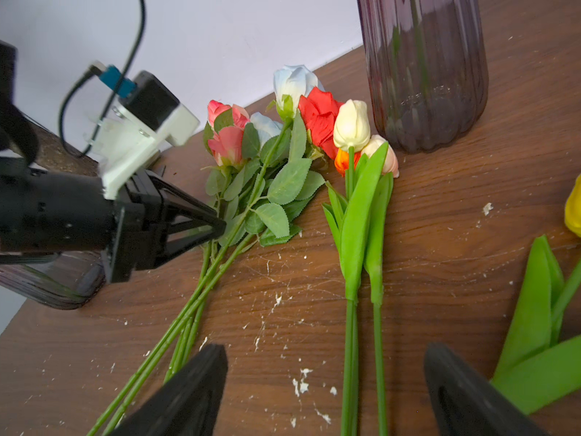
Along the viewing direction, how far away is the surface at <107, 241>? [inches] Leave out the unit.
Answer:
8.5
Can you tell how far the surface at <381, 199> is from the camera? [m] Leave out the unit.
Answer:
0.201
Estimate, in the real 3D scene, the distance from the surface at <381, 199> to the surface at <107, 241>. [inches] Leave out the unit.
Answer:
9.1
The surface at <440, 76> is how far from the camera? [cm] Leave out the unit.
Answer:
17.9
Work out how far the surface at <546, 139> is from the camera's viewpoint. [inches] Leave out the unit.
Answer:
6.9
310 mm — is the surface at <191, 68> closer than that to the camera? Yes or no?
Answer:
No.
